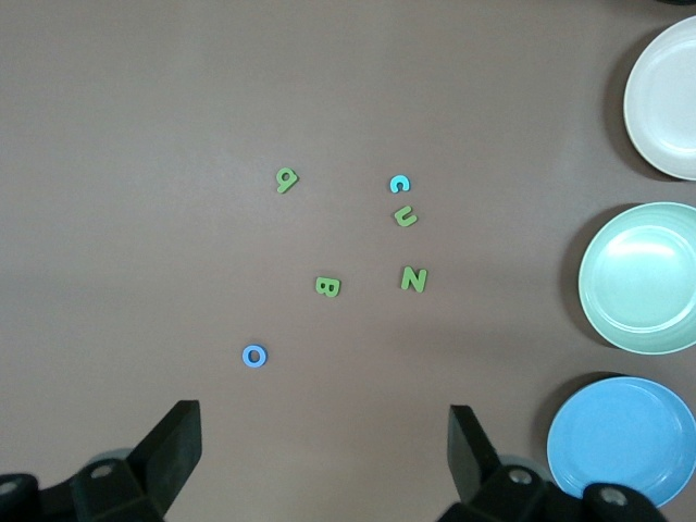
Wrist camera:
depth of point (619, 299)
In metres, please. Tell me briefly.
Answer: 0.561 metres, roughly.
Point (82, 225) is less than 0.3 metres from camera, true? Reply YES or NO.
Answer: NO
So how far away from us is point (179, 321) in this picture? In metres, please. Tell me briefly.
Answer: I'd say 0.598 metres.
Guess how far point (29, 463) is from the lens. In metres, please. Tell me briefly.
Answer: It's 0.629 metres away.
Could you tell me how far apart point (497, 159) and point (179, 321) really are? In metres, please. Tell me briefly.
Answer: I'd say 0.491 metres.
